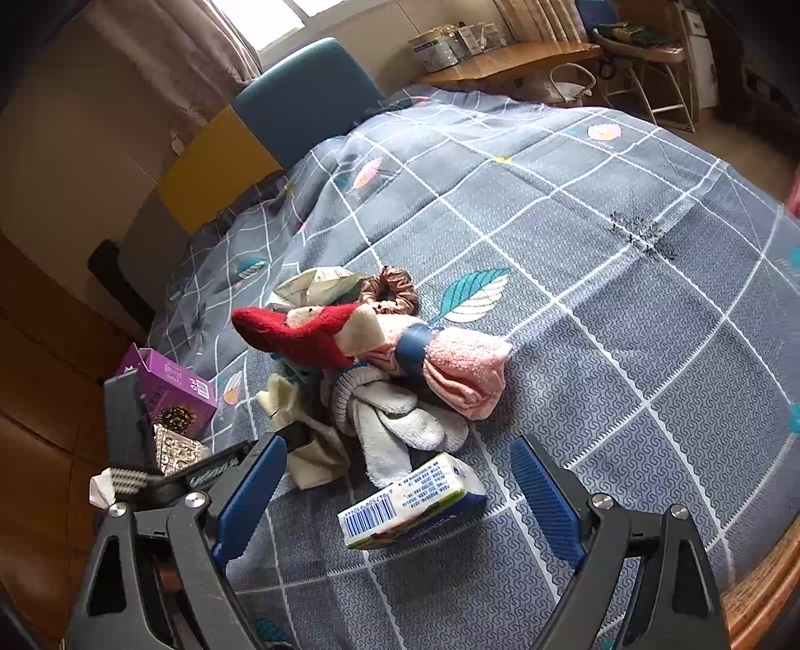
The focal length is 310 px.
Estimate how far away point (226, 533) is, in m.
0.062
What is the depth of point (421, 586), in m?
0.156
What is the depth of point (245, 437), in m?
0.303
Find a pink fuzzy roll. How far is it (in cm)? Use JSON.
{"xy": [465, 362], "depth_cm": 18.3}
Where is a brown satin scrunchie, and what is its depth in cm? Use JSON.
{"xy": [393, 280], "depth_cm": 28.5}
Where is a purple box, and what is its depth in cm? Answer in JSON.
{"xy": [181, 402], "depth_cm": 33.2}
